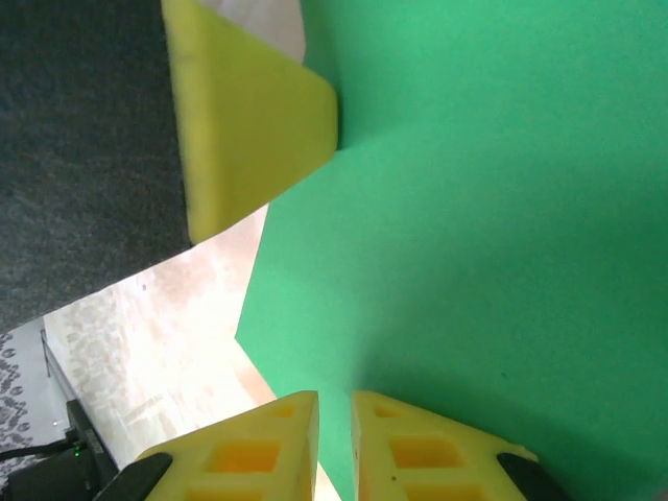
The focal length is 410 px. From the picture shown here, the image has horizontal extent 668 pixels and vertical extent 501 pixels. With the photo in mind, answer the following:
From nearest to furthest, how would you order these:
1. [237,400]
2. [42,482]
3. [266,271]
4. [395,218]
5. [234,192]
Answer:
[234,192]
[395,218]
[266,271]
[237,400]
[42,482]

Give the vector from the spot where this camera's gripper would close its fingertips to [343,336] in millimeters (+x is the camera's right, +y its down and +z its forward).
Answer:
(2, -16, 6)

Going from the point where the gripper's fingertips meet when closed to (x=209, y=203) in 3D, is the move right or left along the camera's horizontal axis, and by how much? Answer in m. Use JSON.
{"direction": "left", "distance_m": 0.017}

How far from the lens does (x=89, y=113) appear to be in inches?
1.67

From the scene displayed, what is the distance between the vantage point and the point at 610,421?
59mm

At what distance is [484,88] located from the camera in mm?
65

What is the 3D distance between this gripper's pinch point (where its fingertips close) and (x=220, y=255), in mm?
70

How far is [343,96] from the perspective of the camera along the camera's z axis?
8.7 cm

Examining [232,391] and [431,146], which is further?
[232,391]

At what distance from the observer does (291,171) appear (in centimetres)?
7.4

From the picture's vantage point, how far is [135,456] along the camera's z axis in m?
0.273

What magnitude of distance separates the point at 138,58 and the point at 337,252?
6.1 centimetres

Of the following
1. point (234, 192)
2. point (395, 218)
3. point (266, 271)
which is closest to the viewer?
point (234, 192)

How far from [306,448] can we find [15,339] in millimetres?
662

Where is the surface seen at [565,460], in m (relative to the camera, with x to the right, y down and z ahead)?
(0.037, 0.033, 0.065)

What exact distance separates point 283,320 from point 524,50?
0.283 feet

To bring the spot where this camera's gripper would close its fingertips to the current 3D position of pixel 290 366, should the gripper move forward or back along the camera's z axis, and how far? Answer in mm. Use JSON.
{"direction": "forward", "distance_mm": 25}

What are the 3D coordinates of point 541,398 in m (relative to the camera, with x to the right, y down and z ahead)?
(0.034, 0.023, 0.066)

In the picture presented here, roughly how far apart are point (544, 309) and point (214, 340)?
0.394ft

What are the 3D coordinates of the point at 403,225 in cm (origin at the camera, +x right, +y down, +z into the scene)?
(1.4, -0.6, 8.1)

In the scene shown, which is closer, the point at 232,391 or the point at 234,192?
the point at 234,192

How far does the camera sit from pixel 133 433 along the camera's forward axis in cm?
26.5

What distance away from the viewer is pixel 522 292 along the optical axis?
0.216ft

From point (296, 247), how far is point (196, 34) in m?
0.066

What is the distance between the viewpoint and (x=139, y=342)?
0.730 feet

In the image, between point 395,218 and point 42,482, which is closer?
point 395,218
